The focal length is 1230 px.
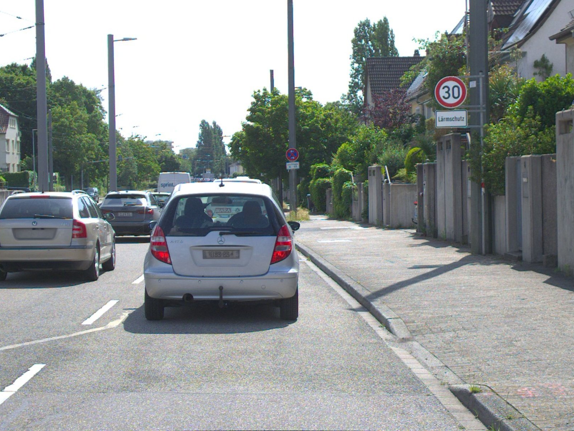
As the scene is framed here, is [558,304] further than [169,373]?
Yes

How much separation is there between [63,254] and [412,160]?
3389 centimetres

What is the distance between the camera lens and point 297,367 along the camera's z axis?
10512mm

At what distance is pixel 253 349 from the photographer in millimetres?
11539

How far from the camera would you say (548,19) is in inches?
1586

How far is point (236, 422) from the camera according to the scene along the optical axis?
26.2 feet

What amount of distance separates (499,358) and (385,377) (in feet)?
4.36

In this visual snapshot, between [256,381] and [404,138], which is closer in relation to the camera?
[256,381]

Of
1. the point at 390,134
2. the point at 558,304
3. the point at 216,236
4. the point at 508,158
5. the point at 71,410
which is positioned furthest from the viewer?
the point at 390,134

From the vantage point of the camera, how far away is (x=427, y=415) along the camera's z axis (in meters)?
8.45

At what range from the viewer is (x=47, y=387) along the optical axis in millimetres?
9367

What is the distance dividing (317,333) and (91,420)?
5.07 metres

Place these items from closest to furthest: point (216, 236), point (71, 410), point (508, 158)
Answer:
point (71, 410) → point (216, 236) → point (508, 158)

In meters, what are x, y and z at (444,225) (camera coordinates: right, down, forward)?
(4.04, 0.26, 31.72)

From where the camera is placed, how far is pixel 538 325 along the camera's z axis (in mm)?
12756

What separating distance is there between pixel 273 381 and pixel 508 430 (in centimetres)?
272

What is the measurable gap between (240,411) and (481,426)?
1639mm

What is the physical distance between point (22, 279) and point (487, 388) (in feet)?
40.7

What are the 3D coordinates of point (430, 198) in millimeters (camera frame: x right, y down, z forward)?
(3993, -485, 34354)

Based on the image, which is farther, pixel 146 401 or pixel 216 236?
pixel 216 236

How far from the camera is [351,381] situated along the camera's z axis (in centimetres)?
987

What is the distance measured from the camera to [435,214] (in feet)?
108

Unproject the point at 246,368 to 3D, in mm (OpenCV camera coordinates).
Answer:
(-341, 1283, 10405)
